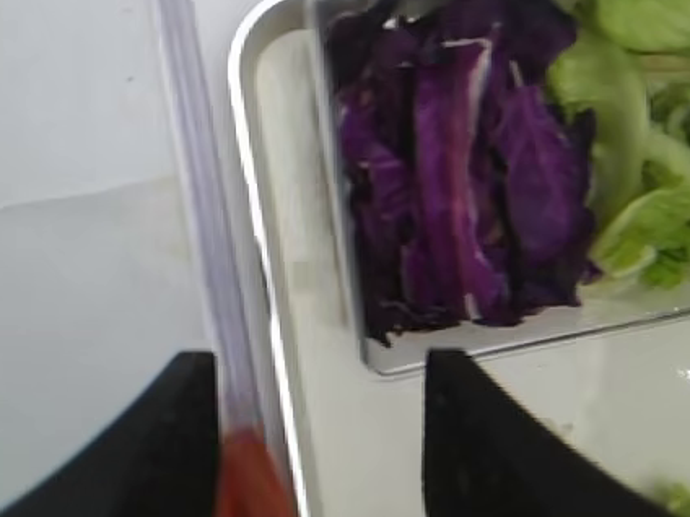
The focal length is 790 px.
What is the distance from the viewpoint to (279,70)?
30.2 cm

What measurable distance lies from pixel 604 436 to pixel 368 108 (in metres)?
0.169

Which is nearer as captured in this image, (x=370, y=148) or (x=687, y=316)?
(x=370, y=148)

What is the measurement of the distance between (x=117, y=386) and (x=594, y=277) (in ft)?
0.601

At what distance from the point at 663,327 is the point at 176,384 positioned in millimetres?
281

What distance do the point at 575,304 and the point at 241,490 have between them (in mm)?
140

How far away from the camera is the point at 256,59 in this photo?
297 mm

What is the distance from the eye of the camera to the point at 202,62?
0.297 m

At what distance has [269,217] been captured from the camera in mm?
306

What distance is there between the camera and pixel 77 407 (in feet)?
0.978

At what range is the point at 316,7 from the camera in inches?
10.25

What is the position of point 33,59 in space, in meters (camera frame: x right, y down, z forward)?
(-0.114, -0.073, 0.286)

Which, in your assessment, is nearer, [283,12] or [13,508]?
[13,508]

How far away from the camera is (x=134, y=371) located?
0.301 metres

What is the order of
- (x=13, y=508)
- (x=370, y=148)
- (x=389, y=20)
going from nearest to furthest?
(x=13, y=508) < (x=370, y=148) < (x=389, y=20)

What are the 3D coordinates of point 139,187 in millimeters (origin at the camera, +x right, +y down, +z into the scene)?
(-77, -27, 296)

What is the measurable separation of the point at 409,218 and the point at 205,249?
0.257ft

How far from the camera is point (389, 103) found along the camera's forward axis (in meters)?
0.285

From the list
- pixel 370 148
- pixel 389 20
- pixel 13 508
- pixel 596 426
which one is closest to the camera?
pixel 13 508

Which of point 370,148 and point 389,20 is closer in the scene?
point 370,148

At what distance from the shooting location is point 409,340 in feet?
1.046

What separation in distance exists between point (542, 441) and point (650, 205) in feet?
0.758

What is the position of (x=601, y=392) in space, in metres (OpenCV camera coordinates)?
(0.105, 0.055, 0.336)
